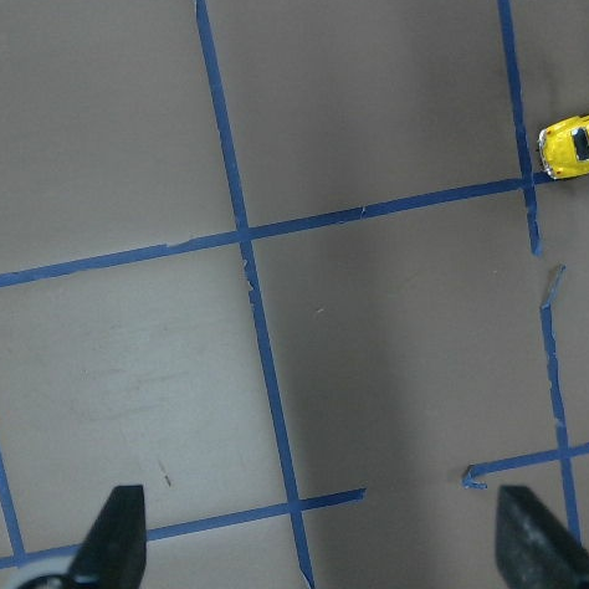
Q: how far to strafe and how far to raise or lower to aim at the yellow beetle car
Round it.
A: 23 cm right and 14 cm up, roughly.
Q: How far must you still advance to be level with the yellow beetle car? Round it.
A: Looks like 31 cm.
